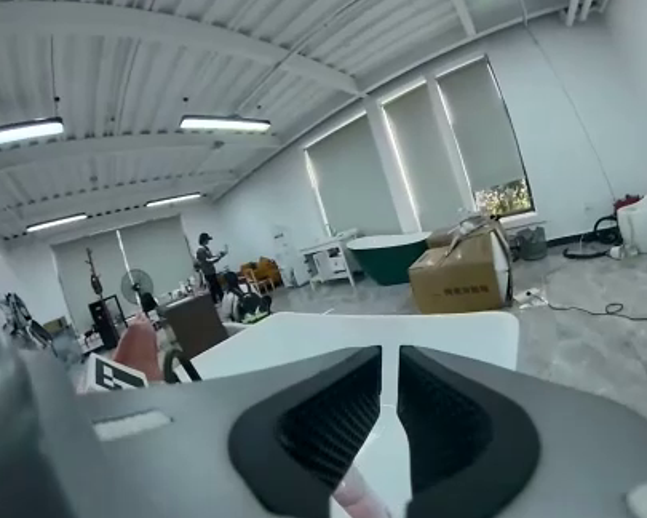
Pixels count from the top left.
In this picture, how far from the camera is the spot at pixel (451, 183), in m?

Roughly 2.69 meters from the viewpoint.

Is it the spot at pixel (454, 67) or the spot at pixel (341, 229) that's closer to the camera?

Going with the spot at pixel (454, 67).

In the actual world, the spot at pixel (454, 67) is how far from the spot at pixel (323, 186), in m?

Around 2.77 meters.

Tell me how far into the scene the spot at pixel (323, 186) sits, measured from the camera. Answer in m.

About 4.12 meters.

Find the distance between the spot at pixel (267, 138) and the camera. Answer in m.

Close to 3.85 meters.

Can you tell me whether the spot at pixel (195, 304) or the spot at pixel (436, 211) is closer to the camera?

The spot at pixel (195, 304).

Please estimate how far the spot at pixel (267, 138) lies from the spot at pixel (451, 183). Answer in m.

3.06 meters or so.

